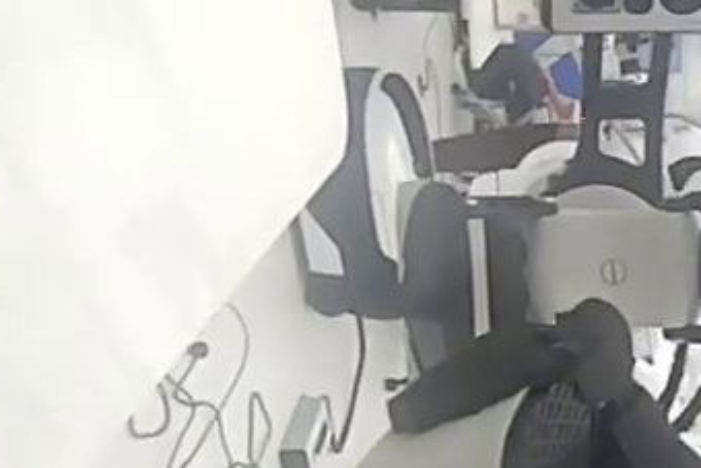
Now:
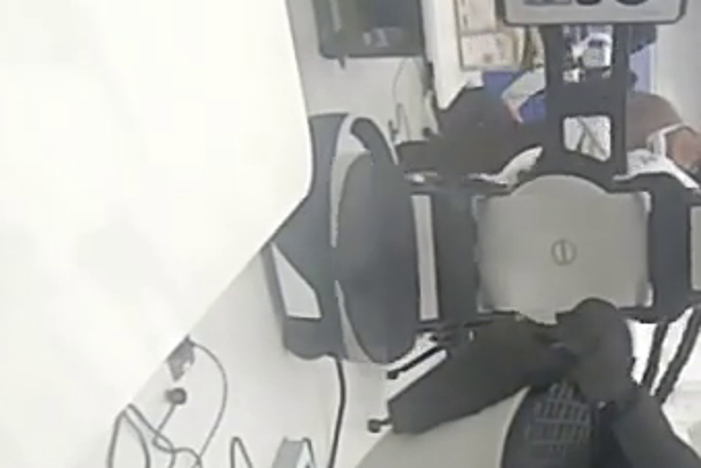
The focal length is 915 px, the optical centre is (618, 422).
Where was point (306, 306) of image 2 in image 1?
[329, 262]
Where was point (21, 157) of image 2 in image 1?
[58, 131]
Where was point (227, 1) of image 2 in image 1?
out of view
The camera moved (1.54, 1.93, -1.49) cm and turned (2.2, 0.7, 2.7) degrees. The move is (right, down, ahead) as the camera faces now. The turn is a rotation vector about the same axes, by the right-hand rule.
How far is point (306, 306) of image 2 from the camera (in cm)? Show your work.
Same point in image 1: (329, 262)
Lens distortion: small
Corrected for the turn = (329, 262) rotated by (-2.2, -0.7, -2.7) degrees = (312, 311)
Disparity in x = 312 − 306 = 6 px, too small to triangulate
Estimated depth ≈ 280.2 cm
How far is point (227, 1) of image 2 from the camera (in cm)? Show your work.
Same point in image 1: out of view, so can't triangulate
Estimated depth ≈ 66.1 cm
